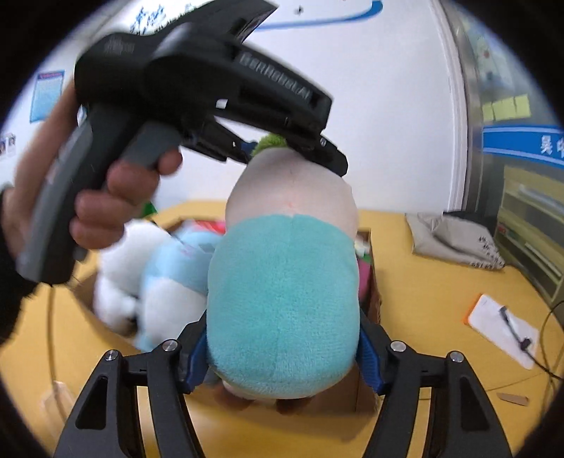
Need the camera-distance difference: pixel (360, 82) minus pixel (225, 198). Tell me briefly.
Looks like -35.1 cm.
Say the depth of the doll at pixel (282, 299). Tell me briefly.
8.9 cm, roughly.
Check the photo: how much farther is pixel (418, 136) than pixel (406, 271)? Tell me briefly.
20.6 cm.
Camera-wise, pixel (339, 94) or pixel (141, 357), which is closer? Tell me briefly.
Pixel (141, 357).
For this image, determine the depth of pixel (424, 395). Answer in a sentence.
The camera is 15.4 cm from pixel (424, 395).
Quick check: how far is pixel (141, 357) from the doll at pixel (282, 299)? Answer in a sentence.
The distance is about 6.8 cm.
